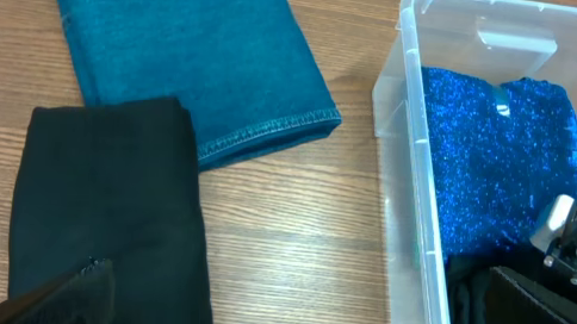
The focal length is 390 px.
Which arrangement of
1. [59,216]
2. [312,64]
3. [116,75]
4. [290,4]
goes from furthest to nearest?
[290,4] > [312,64] > [116,75] > [59,216]

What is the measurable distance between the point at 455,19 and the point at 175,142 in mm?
282

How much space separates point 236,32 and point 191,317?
0.861 ft

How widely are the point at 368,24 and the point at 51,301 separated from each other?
0.478 meters

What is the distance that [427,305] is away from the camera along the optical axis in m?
0.255

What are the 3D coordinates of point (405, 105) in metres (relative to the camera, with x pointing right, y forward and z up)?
(0.099, 0.323, 0.048)

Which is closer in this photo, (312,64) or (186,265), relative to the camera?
(186,265)

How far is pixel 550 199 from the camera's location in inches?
14.74

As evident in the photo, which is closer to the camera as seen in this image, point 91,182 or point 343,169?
point 91,182

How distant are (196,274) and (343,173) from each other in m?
0.182

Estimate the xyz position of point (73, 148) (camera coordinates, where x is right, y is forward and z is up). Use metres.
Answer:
(-0.171, 0.310, 0.011)

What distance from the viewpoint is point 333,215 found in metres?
0.394

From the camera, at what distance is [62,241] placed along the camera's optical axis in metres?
0.297

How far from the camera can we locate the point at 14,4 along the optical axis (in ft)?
1.399

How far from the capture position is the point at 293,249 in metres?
0.377

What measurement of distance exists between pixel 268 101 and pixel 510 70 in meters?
0.268

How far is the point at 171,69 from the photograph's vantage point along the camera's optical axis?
36.8 cm

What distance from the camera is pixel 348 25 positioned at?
47.8cm

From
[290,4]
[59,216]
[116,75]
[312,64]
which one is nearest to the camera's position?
[59,216]

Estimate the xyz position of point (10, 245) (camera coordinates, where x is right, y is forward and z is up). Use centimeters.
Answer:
(-21.1, 29.8, -6.3)

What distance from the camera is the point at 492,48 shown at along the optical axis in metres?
0.377

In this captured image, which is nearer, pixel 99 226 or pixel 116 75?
pixel 99 226

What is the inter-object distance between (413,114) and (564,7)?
209 mm
